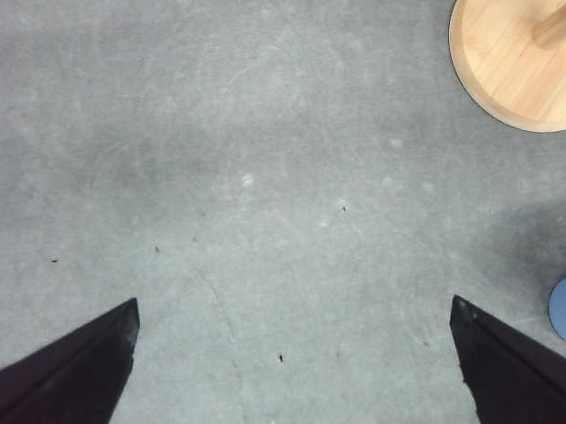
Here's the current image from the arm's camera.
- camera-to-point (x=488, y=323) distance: 11 centimeters
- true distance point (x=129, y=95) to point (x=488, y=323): 31 centimeters
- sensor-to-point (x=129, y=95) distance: 33 centimeters
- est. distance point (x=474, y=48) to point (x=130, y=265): 32 centimeters
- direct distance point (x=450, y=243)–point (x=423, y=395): 12 centimeters
